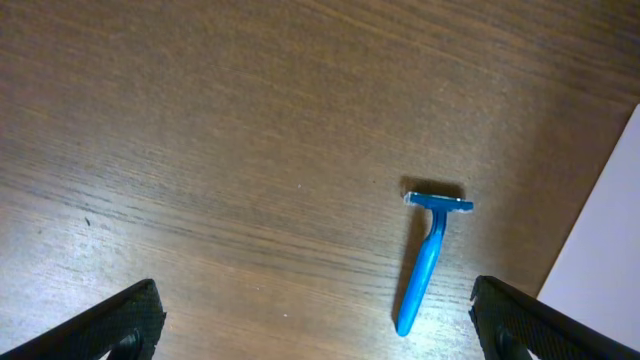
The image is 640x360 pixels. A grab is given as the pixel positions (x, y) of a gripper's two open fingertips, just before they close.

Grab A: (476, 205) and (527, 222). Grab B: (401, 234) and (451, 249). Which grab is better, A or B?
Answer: B

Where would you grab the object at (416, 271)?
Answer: [[395, 259], [442, 273]]

